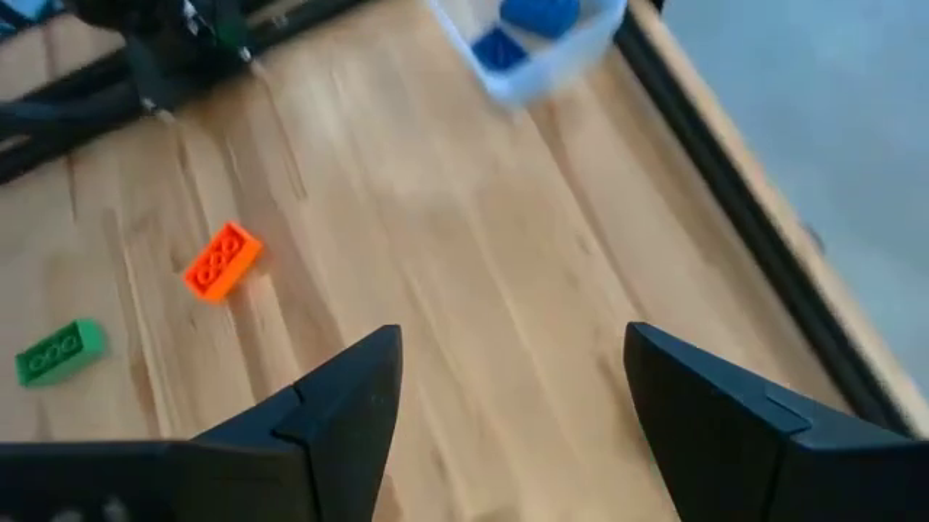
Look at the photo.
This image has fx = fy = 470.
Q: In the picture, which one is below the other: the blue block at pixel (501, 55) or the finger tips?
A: The finger tips.
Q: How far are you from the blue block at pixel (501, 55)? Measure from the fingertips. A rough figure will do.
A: About 37 centimeters.
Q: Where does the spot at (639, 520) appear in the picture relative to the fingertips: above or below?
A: Below.
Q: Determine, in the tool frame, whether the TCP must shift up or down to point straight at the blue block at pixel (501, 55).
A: Up.
